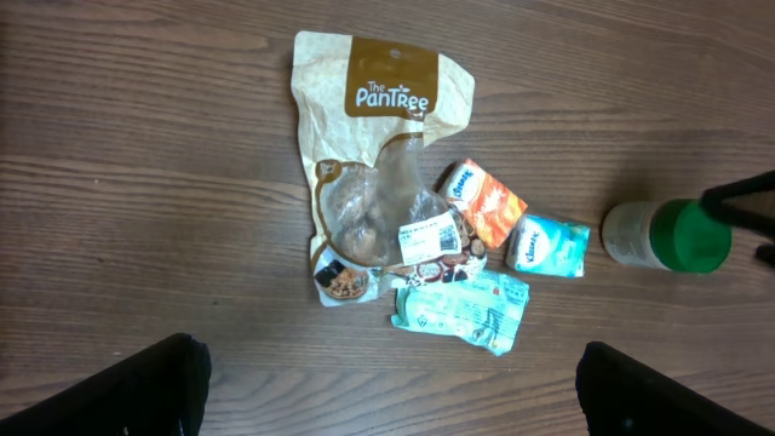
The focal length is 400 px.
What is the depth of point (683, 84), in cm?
44.6
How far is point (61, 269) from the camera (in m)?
0.29
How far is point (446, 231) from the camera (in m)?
0.31
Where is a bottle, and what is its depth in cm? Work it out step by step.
Location: (660, 235)
Edges: (666, 202), (666, 268)
Size in the image = 268 - 202 = 66 px
Real size: about 5.9 cm
Depth = focal length * real size / size in the image = 400 * 5.9 / 66 = 35.8 cm
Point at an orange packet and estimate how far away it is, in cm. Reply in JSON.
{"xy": [477, 194], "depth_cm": 34.7}
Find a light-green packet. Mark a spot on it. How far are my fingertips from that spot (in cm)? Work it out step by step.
Where the fingertips would meet: at (384, 358), depth: about 9.5 cm
Light-green packet: at (469, 309), depth: about 34.5 cm
Ahead = object depth - fingertip depth = 34.5 - 9.5 = 25.0 cm
Right of the fingertips: about 7.1 cm
Down from the fingertips: about 4.5 cm
Distance = sqrt(ahead^2 + right^2 + down^2) = sqrt(25.0^2 + 7.1^2 + 4.5^2) = 26.4 cm
